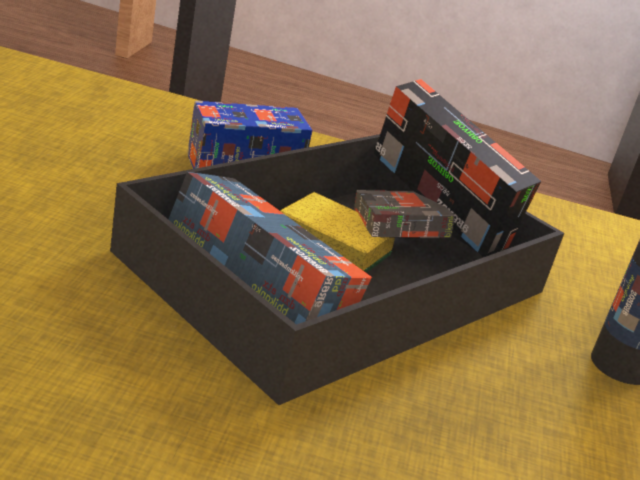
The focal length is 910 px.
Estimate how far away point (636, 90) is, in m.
3.392
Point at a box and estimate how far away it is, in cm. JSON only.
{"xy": [266, 248], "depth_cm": 79.3}
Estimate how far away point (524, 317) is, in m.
0.933
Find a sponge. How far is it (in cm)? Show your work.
Position in the image: (340, 230)
Edge pixels: (301, 199), (385, 258)
Span in the image = sqrt((385 - 301)**2 + (258 - 199)**2) = 103 px
True span ~ 11.3 cm
Distance = focal length * true span / span in the image = 910 * 11.3 / 103 = 99.8 cm
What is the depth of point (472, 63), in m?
3.550
